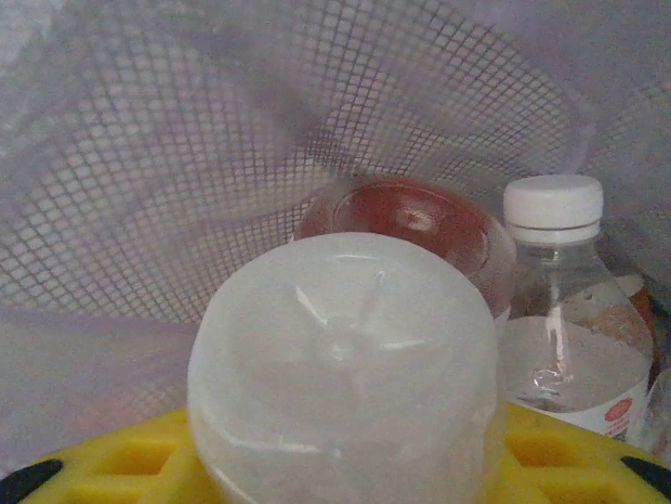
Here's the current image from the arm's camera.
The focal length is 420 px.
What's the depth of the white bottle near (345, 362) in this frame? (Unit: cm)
Roughly 7.2 cm
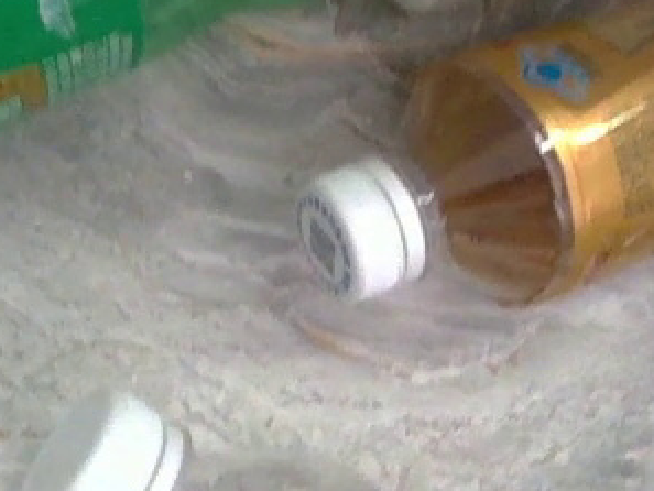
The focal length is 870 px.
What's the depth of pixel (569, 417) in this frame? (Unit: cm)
Roughly 27.6 cm
